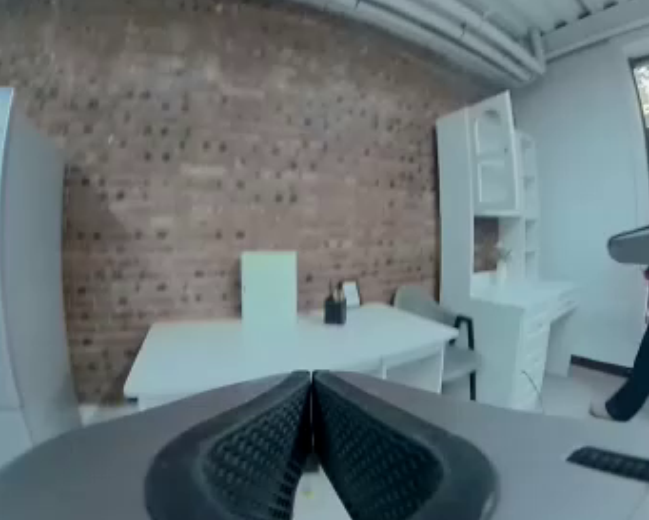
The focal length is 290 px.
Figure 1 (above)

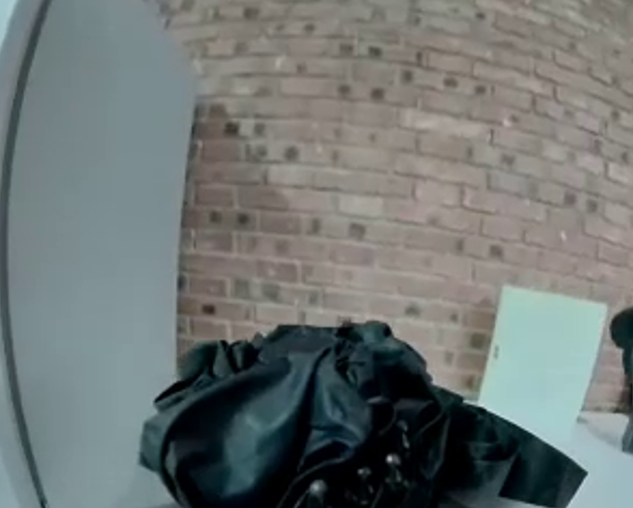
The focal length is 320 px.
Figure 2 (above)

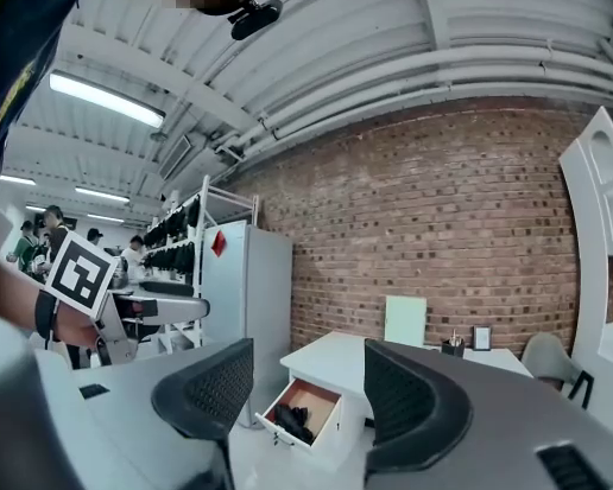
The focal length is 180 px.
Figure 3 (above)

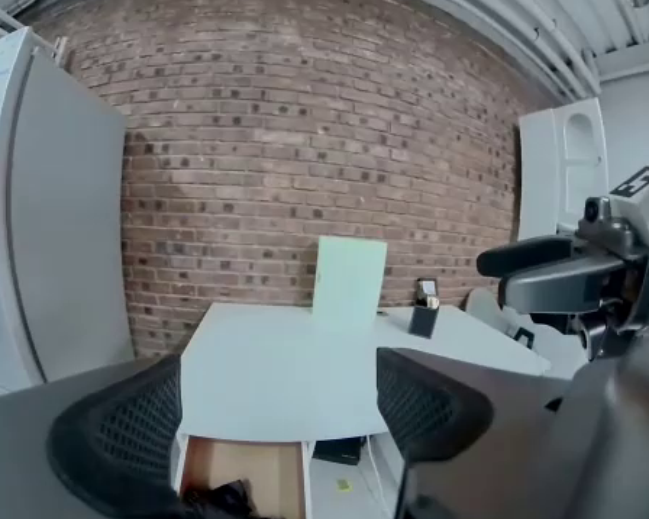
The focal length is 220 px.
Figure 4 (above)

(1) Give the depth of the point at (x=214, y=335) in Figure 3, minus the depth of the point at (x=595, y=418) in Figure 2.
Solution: 0.49 metres
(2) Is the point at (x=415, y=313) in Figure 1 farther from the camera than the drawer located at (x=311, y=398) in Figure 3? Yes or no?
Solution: Yes
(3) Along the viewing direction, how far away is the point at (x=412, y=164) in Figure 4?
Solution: ~0.98 metres
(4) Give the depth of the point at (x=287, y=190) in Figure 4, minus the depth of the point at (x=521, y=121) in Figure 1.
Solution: -1.53 metres
